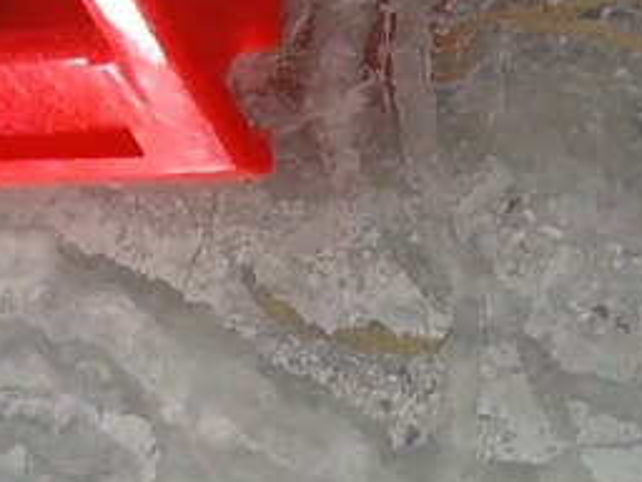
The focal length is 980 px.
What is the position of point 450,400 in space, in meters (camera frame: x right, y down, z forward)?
(0.022, 0.027, 0.163)

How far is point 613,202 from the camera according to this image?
15.0 centimetres

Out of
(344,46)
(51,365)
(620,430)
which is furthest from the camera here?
(51,365)

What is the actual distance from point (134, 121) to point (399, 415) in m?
0.066

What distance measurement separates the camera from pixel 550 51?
0.508 ft

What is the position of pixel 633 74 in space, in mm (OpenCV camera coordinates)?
(49, -26, 149)

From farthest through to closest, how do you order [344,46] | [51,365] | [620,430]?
[51,365], [344,46], [620,430]

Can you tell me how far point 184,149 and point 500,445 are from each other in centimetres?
6.9

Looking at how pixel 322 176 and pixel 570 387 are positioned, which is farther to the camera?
pixel 322 176

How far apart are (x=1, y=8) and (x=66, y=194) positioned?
3.7 centimetres

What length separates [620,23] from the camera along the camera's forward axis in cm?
15.0

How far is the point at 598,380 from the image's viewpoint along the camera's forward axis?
151 mm

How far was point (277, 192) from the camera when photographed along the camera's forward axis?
17.8 cm

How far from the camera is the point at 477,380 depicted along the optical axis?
16.0 centimetres

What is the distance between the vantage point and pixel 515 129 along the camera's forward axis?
15.8 centimetres

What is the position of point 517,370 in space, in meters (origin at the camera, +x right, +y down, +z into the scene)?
(0.032, 0.021, 0.157)

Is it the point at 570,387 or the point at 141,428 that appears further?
the point at 141,428

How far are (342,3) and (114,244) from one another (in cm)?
6.4

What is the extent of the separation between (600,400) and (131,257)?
92mm

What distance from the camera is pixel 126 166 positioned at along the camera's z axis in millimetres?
152

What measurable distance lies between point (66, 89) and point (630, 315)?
0.299ft

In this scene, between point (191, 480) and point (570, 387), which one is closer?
point (570, 387)

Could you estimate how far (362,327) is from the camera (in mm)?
170
